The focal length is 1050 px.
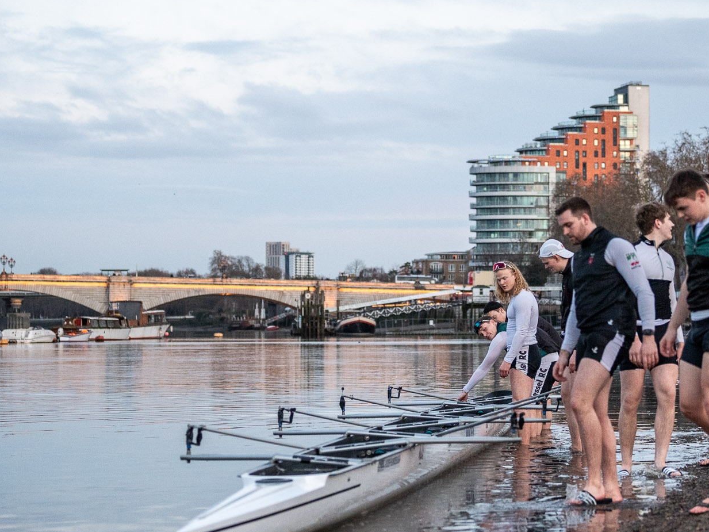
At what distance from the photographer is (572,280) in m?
7.55

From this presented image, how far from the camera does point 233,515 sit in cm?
623

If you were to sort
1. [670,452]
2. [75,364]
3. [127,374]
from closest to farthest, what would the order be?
[670,452] < [127,374] < [75,364]

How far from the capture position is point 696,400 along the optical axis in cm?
662

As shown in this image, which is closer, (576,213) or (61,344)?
(576,213)

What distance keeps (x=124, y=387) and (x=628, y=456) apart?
1811 centimetres

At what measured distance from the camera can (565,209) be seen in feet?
23.6

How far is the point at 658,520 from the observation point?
674 cm

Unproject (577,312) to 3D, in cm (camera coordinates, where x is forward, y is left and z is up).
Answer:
(734, -157, -33)

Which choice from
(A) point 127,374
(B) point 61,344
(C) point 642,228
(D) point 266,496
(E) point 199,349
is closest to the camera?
(D) point 266,496

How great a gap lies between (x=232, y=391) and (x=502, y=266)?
12.3 meters

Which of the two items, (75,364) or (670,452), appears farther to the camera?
(75,364)

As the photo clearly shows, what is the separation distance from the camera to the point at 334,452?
8.12 m

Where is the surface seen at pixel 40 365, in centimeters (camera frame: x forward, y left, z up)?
(3872, 1134, -360)

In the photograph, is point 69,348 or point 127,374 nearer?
point 127,374

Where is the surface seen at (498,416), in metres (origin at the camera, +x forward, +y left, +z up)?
(10.24, -1.42, -1.47)

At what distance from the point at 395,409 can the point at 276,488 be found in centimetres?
507

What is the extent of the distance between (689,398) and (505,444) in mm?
5332

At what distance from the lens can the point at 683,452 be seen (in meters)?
10.6

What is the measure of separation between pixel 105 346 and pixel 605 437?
2401 inches

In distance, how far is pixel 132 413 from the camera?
58.7 ft

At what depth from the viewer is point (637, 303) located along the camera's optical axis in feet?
23.6

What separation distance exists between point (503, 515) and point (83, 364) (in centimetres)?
3296
